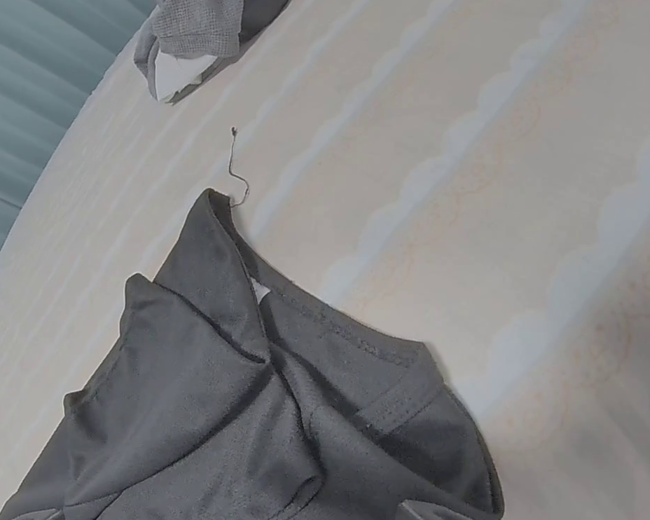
<question>Let me know the depth of the spot at pixel (x=207, y=247).
A: 52.6 centimeters
B: 20.8 centimeters
C: 83.7 centimeters
D: 33.1 centimeters</question>
<answer>B</answer>
<question>Estimate how far from the lens the spot at pixel (x=491, y=166) is.
A: 15.1 centimeters
B: 7.5 centimeters</question>
<answer>A</answer>
<question>Checking: how far is the spot at pixel (x=410, y=494) from my camera right now?
A: 9.6 centimeters
B: 4.9 centimeters
C: 2.5 centimeters
D: 19.0 centimeters</question>
<answer>A</answer>
<question>Estimate how far the spot at pixel (x=491, y=166) lies from the spot at pixel (x=301, y=146) in the physical scene.
A: 50.8 centimeters
B: 107.3 centimeters
C: 24.0 centimeters
D: 11.4 centimeters</question>
<answer>D</answer>
<question>camera to the spot at pixel (x=64, y=140) distance pls
A: 198.0 centimeters
B: 400.5 centimeters
C: 97.9 centimeters
D: 48.4 centimeters</question>
<answer>C</answer>
<question>How far into the scene is the spot at pixel (x=111, y=475), counting from the camera?
A: 15.9 centimeters
B: 29.5 centimeters</question>
<answer>A</answer>
<question>Looking at this photo, is the spot at pixel (x=301, y=146) farther from the camera than the spot at pixel (x=73, y=108)?
A: Yes
B: No</question>
<answer>B</answer>
<question>Using depth, how far is the spot at pixel (x=207, y=247) from the spot at pixel (x=64, y=140)?
A: 187.0 centimeters
B: 115.2 centimeters
C: 303.8 centimeters
D: 70.9 centimeters</question>
<answer>B</answer>
